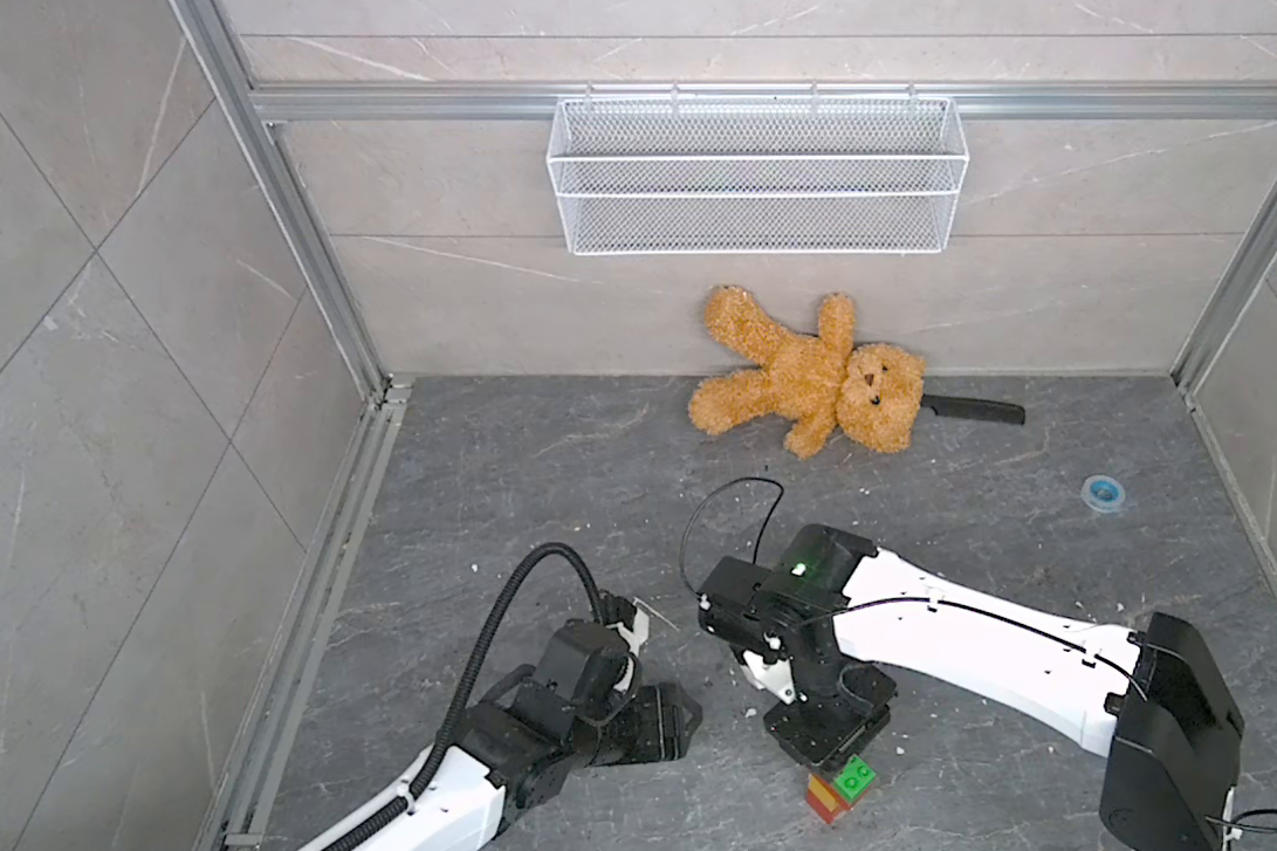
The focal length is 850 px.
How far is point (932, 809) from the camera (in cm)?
85.7
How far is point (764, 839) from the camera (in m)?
0.84
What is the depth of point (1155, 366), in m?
1.27
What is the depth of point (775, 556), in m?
1.05
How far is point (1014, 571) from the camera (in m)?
1.03
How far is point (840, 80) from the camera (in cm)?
92.9
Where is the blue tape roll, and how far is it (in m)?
(1102, 493), 1.101 m
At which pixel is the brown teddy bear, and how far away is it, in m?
(826, 388), 1.136 m
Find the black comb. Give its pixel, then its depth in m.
(1009, 412), 1.199 m
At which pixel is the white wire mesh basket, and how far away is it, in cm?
(904, 179), 90.8 cm
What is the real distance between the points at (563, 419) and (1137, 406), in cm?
81.0
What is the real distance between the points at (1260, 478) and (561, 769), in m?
0.99
